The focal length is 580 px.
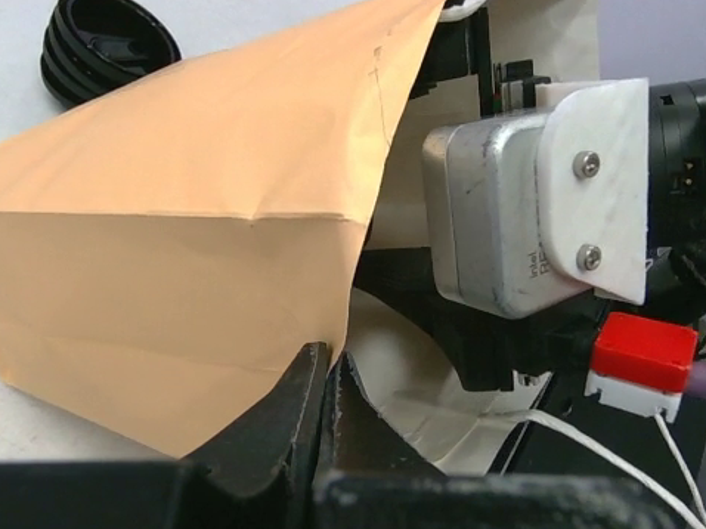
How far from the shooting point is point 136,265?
0.170 meters

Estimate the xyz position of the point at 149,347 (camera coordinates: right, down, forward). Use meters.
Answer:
(-0.067, 0.028, 0.191)

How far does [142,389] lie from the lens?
211 mm

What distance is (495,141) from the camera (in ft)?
0.385

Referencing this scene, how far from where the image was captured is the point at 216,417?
0.192 m

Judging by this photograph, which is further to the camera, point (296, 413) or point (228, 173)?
point (228, 173)

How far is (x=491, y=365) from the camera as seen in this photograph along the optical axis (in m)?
0.202

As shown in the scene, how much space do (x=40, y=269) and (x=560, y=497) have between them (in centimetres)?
21.4

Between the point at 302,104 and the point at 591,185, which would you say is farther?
the point at 302,104

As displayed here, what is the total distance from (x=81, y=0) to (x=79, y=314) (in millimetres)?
310

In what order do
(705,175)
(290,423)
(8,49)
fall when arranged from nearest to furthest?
(290,423)
(705,175)
(8,49)

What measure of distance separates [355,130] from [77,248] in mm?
107

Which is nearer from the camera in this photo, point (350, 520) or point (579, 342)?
point (350, 520)

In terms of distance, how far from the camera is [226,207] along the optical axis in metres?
0.140

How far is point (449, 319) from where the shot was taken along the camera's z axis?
0.730 feet

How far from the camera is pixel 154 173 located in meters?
0.165

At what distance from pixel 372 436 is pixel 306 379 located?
0.032 metres

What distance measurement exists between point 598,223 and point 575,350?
0.030 m

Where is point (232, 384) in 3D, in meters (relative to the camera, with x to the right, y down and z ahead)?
(-0.037, 0.037, 0.175)

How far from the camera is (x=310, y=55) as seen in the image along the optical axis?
16.2 cm

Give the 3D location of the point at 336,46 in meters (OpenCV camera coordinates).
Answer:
(-0.005, -0.058, 0.159)

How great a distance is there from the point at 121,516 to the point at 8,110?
48.1 cm

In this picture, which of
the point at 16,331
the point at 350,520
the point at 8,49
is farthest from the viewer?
the point at 8,49
